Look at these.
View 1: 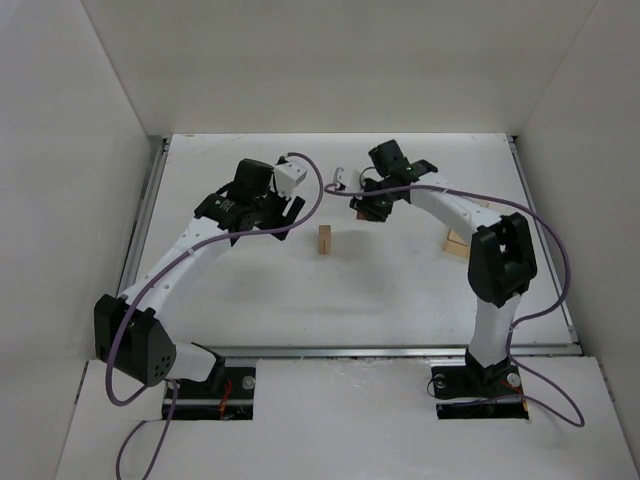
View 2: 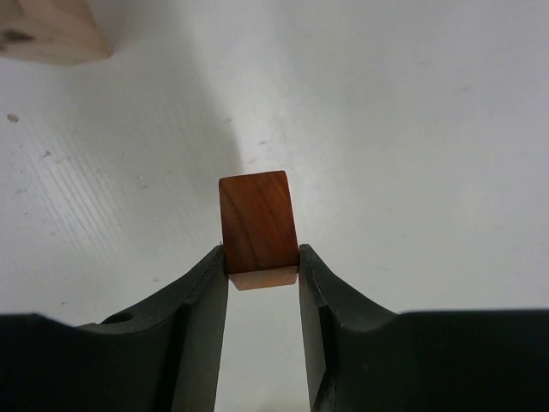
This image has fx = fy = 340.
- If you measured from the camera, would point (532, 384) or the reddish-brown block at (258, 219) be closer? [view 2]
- Point (532, 384)
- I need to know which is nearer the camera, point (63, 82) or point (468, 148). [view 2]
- Point (63, 82)
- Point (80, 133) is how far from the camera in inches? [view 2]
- 7.8in
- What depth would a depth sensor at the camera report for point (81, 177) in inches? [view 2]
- 8.2in
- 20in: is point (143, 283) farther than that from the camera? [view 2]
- No
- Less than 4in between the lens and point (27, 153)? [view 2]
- No
